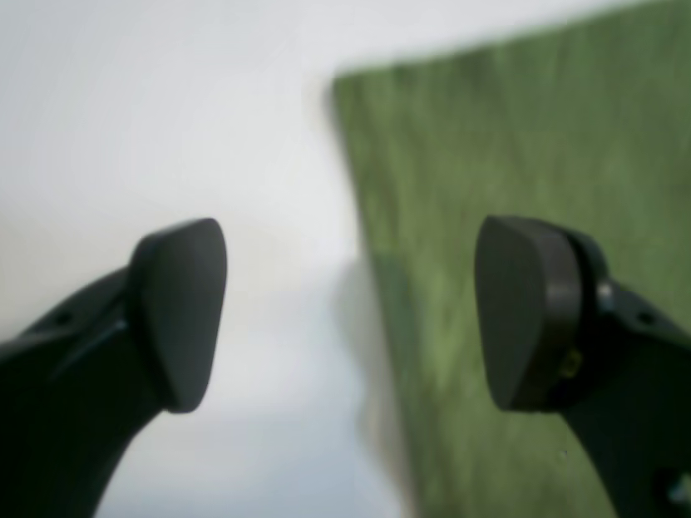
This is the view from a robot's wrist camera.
What is the direct line distance between the cloth seen at (654, 180) and the spot at pixel (303, 347)? [cm] Leave out the unit. Answer: 13.3
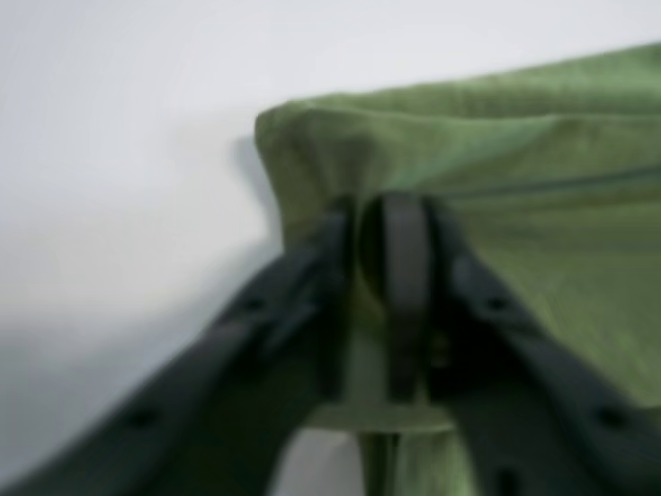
What is the direct line distance between the spot at pixel (167, 170) and the spot at pixel (394, 140)? [cm] Leave out the unit. Answer: 8.0
